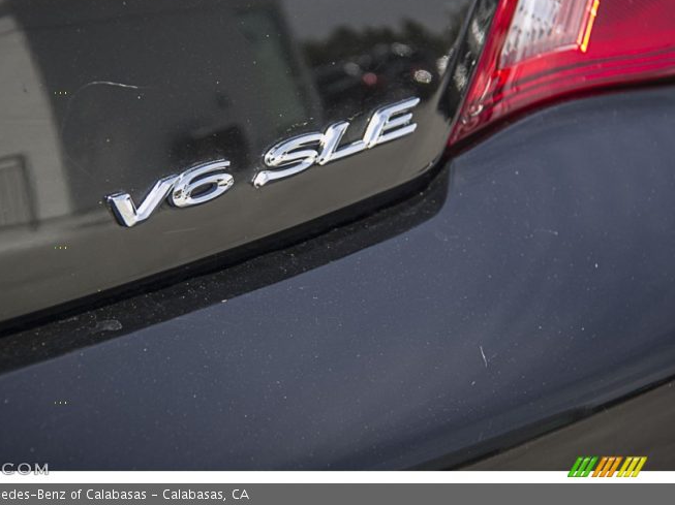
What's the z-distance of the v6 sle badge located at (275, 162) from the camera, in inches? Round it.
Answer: 34 in
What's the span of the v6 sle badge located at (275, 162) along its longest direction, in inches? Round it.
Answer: 7 in
